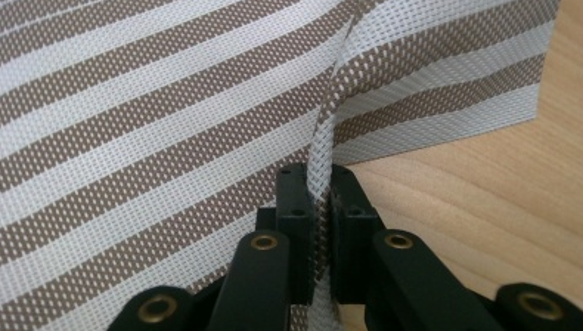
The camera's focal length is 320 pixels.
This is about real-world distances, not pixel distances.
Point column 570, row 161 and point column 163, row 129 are 19.1 centimeters apart.
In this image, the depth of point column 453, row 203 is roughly 14.6 centimeters.
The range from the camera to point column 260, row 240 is 7.2 centimeters.
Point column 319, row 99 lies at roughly 14.3 centimeters from the camera.
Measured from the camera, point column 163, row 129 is 13.0 centimeters away.
